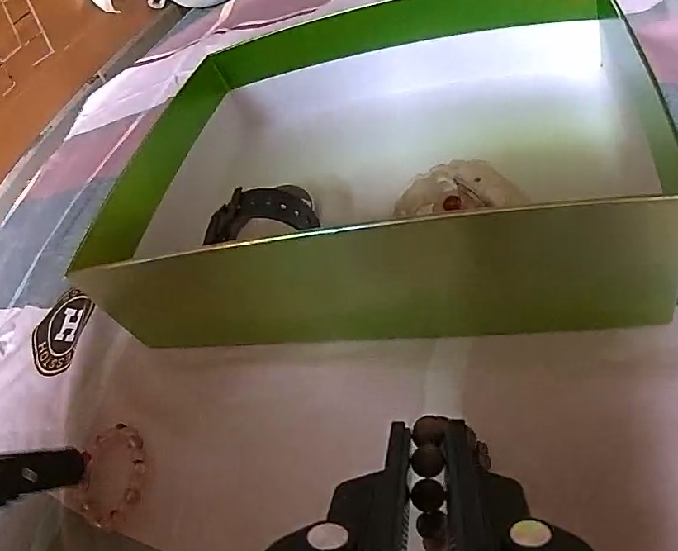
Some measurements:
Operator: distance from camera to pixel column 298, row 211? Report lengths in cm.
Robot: 22.1 centimetres
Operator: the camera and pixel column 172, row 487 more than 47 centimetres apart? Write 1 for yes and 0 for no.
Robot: 0
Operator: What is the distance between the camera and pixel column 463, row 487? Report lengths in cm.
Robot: 8.8 centimetres
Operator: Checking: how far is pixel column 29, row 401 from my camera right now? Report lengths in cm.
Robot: 30.9 centimetres
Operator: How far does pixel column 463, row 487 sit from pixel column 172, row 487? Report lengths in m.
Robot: 0.178 metres
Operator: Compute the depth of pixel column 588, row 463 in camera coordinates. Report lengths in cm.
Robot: 15.4 centimetres
